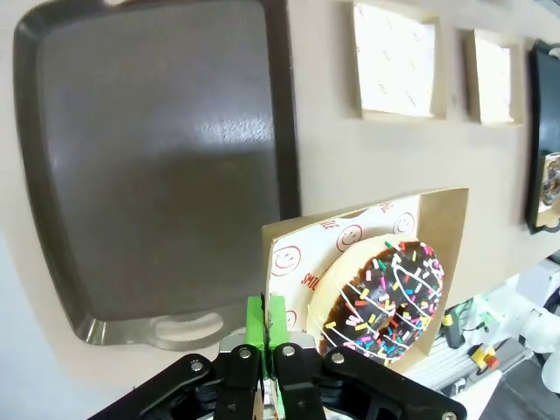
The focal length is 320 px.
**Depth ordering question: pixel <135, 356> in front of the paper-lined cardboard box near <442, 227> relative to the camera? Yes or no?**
no

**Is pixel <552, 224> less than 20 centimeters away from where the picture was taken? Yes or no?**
no

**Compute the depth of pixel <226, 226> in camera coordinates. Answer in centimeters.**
In this image, the depth of pixel <226, 226> is roughly 34.1 centimeters.

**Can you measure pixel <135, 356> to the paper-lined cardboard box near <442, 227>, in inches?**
As the crow flies, pixel <135, 356> to the paper-lined cardboard box near <442, 227> is 15.1 inches.

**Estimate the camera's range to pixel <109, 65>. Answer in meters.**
Pixel <109, 65> sits 0.260 meters from the camera.

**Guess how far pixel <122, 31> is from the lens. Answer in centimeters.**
Pixel <122, 31> lies at roughly 25.4 centimeters from the camera.

